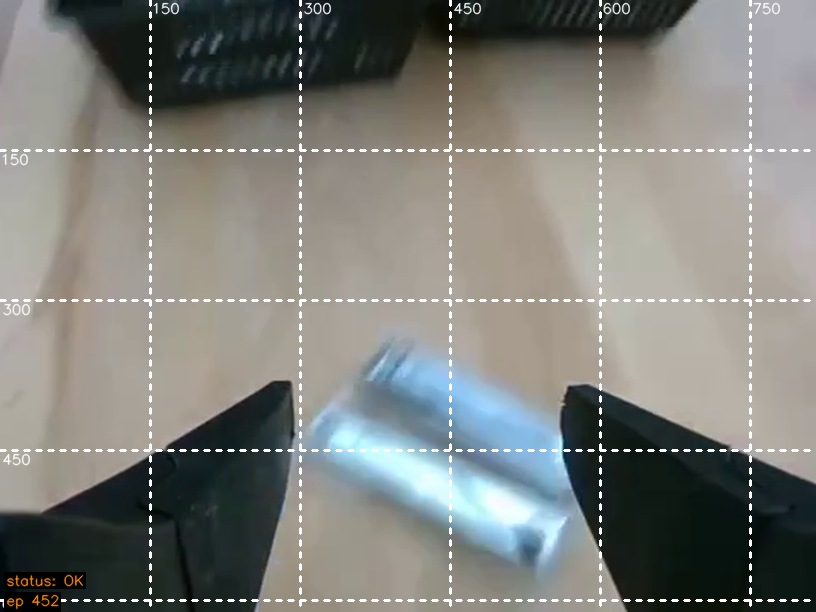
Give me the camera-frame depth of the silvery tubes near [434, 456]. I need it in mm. 171
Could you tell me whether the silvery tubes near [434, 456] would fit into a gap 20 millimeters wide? no
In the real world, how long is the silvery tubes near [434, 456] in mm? 79
